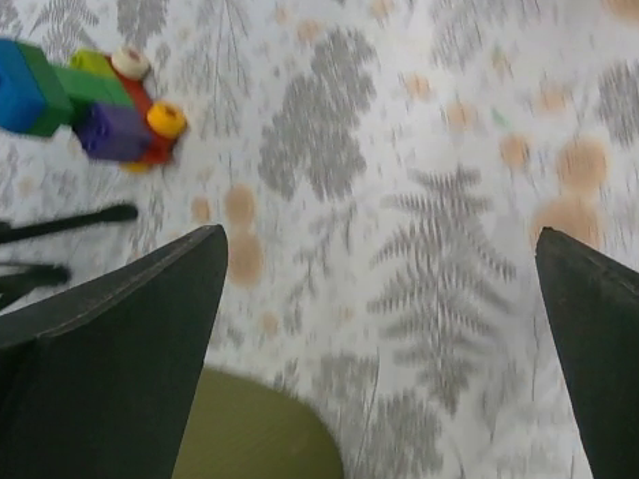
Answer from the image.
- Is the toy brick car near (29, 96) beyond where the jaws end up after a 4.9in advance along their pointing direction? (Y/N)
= Y
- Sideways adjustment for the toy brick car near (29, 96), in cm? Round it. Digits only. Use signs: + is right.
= -23
